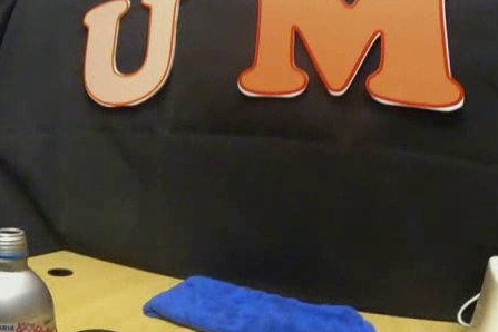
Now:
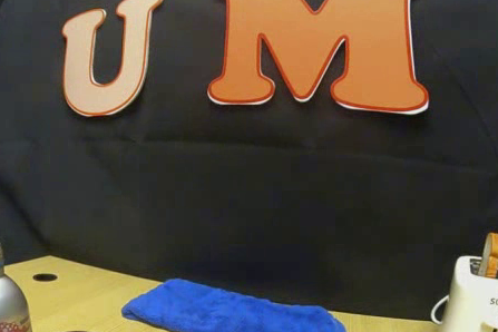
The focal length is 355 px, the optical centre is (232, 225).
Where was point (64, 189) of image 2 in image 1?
[82, 182]
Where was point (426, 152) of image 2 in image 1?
[458, 149]
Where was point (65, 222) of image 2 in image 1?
[81, 215]
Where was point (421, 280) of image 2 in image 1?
[448, 280]
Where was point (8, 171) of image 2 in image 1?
[23, 162]
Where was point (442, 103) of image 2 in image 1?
[477, 100]
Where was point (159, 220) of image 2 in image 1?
[183, 214]
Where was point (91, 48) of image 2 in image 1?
[115, 38]
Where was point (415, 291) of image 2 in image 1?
[442, 291]
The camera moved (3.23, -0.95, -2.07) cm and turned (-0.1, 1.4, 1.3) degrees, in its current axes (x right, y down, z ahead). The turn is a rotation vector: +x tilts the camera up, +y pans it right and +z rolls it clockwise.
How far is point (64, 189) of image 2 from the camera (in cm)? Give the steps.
Match in image 1: (82, 182)
Lens distortion: too large to triangulate
Depth by eye ≈ 77.4 cm
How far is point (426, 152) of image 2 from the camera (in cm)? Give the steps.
Match in image 1: (458, 149)
Lens distortion: too large to triangulate
Depth by eye ≈ 45.7 cm
